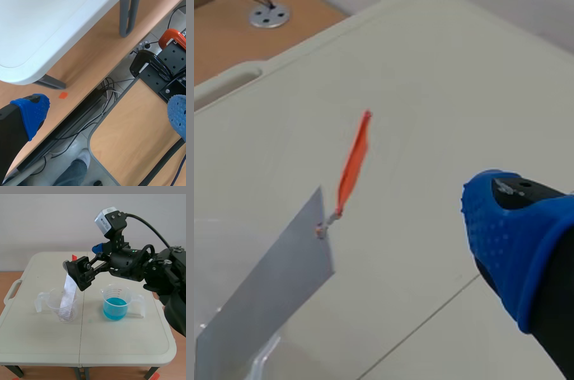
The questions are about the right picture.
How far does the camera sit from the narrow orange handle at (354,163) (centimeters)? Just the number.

38.0

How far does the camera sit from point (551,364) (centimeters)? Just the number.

30.0

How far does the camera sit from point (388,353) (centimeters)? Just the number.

29.7

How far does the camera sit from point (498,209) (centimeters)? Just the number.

10.4

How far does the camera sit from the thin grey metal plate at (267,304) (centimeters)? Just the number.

21.7

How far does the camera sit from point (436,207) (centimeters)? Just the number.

36.2

